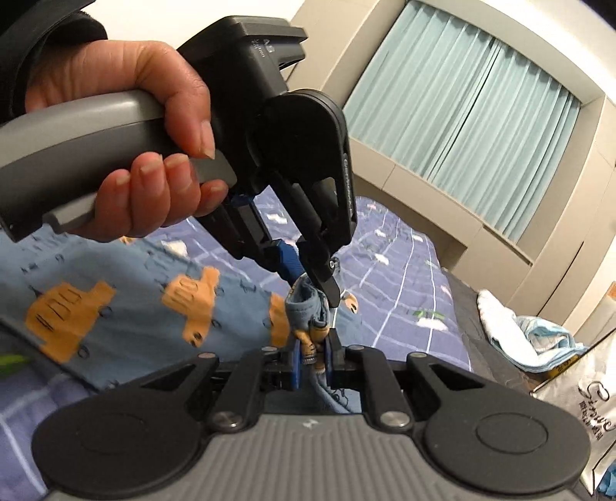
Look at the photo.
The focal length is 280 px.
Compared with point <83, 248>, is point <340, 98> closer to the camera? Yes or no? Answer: No
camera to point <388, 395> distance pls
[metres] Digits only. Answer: 0.064
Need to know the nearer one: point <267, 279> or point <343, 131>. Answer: point <343, 131>
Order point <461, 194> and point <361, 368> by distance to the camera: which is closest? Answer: point <361, 368>
